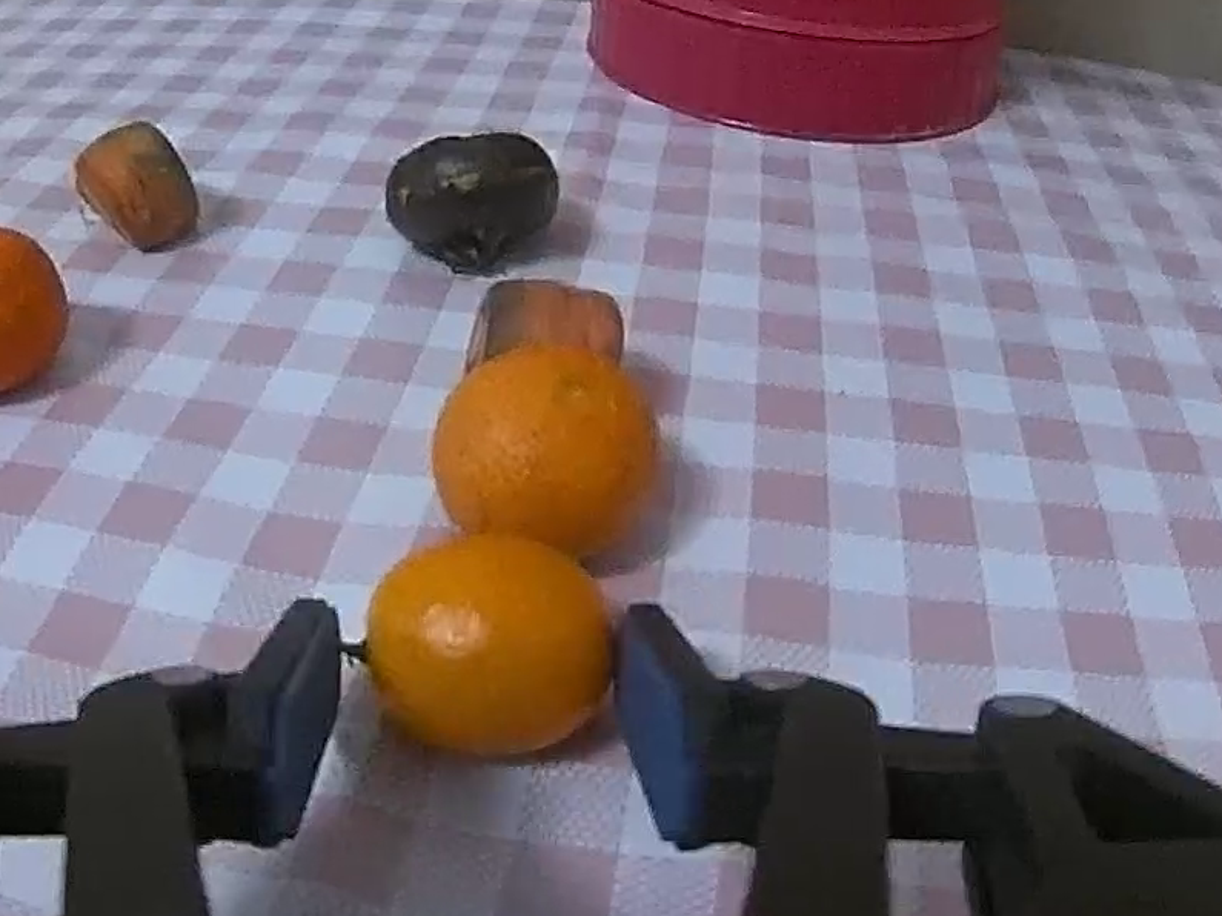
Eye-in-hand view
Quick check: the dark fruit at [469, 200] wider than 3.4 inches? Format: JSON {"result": false}
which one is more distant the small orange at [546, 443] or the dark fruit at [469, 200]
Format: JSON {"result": "dark fruit"}
